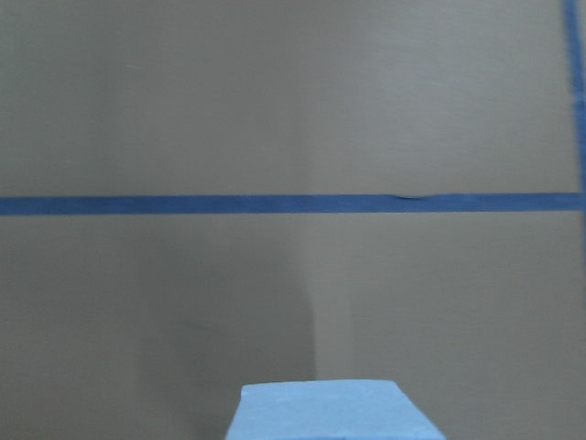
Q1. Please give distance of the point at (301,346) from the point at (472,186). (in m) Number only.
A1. 0.125

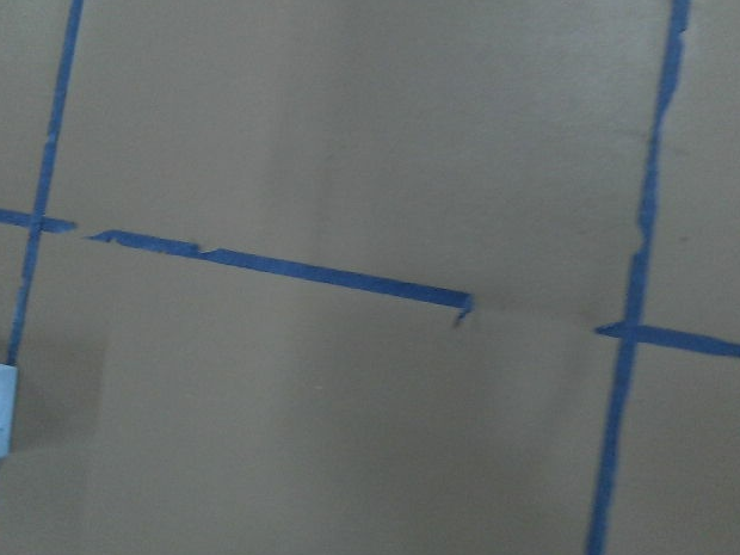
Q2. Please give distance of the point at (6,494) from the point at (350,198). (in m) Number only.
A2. 0.312

